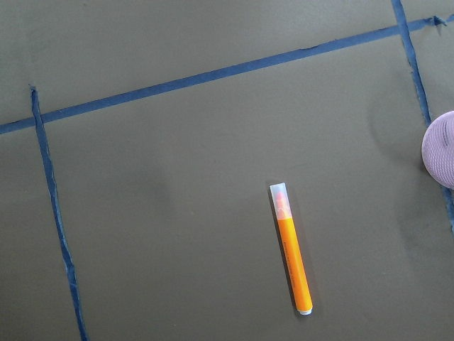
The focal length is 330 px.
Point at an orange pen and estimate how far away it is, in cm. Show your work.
Pixel: (295, 266)
Endpoints: (276, 184), (306, 314)
Size in pixels = sqrt((306 - 276)^2 + (314 - 184)^2) = 133 px
Real size: about 13.2 cm
Distance = focal length * real size / size in pixels = 330 * 13.2 / 133 = 32.8 cm
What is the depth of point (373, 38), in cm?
34.6
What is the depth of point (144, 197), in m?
0.35
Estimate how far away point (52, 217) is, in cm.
35.1
